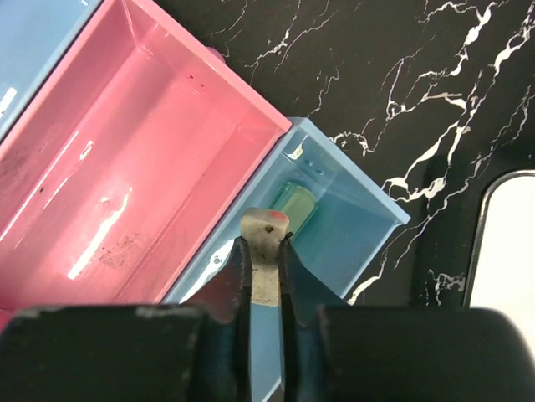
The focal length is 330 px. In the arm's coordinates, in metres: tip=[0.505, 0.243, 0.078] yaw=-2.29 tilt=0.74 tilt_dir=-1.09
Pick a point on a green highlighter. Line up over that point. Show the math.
Green highlighter: pixel (294, 200)
Where the gripper would land: (266, 247)
Error right in the picture ≈ 0.033 m
Error up in the picture ≈ 0.011 m
Picture right, in the arm's axes = (cos(yaw), sin(yaw)) = (cos(-2.29), sin(-2.29)) = (-0.659, -0.752)
Picture up, in the arm's axes = (-sin(yaw), cos(yaw)) = (0.752, -0.659)
Move = error right * picture right + error up * picture up = 0.033 * (-0.659, -0.752) + 0.011 * (0.752, -0.659) = (-0.013, -0.032) m
Goal = tip + move = (0.505, 0.243) + (-0.013, -0.032) = (0.492, 0.211) m
Length of the move = sqrt((-0.013)^2 + (-0.032)^2) = 0.035 m
Lined up to begin with (within 0.02 m)? 0.035 >= 0.02, so no
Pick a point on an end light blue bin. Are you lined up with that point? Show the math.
End light blue bin: pixel (355, 217)
Where the gripper would land: (266, 247)
Error right in the picture ≈ 0.057 m
Error up in the picture ≈ 0.005 m
Picture right, in the arm's axes = (cos(yaw), sin(yaw)) = (cos(-2.29), sin(-2.29)) = (-0.659, -0.752)
Picture up, in the arm's axes = (-sin(yaw), cos(yaw)) = (0.752, -0.659)
Move = error right * picture right + error up * picture up = 0.057 * (-0.659, -0.752) + 0.005 * (0.752, -0.659) = (-0.034, -0.046) m
Goal = tip + move = (0.505, 0.243) + (-0.034, -0.046) = (0.471, 0.197) m
Length of the move = sqrt((-0.034)^2 + (-0.046)^2) = 0.057 m
Lined up (within 0.02 m)? 0.057 >= 0.02, so no
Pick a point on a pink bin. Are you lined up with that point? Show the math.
Pink bin: pixel (127, 158)
Where the gripper would land: (266, 247)
Error right in the picture ≈ -0.061 m
Error up in the picture ≈ 0.039 m
Picture right, in the arm's axes = (cos(yaw), sin(yaw)) = (cos(-2.29), sin(-2.29)) = (-0.659, -0.752)
Picture up, in the arm's axes = (-sin(yaw), cos(yaw)) = (0.752, -0.659)
Move = error right * picture right + error up * picture up = -0.061 * (-0.659, -0.752) + 0.039 * (0.752, -0.659) = (0.070, 0.020) m
Goal = tip + move = (0.505, 0.243) + (0.070, 0.020) = (0.575, 0.263) m
Length of the move = sqrt(0.070^2 + 0.020^2) = 0.073 m
Lined up (within 0.02 m)? 0.073 >= 0.02, so no
